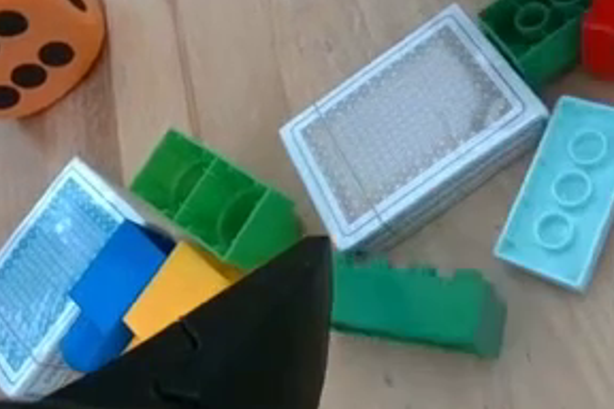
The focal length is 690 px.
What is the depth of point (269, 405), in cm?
7.4
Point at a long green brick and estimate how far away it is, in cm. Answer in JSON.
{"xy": [416, 305], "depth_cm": 21.8}
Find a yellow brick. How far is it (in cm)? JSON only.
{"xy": [184, 288], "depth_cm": 25.4}
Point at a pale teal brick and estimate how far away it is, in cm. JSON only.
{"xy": [570, 190], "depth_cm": 23.6}
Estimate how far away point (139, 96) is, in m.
0.354
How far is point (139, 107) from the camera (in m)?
0.350
